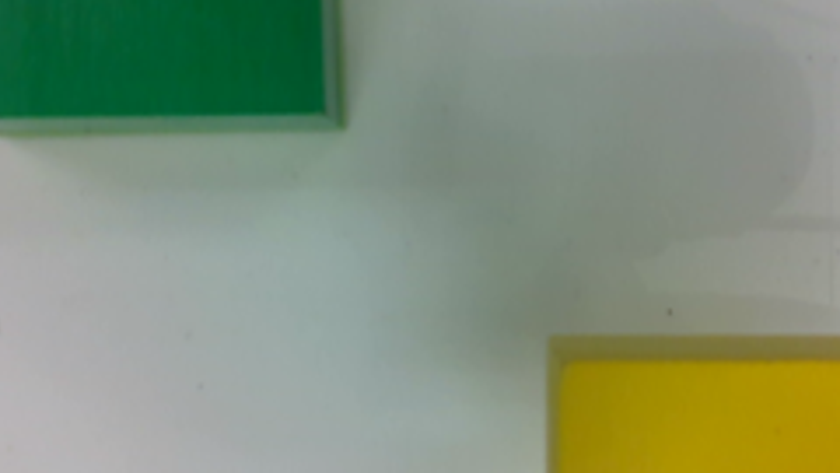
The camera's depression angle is 87°.
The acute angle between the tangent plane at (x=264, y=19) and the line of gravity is 88°.
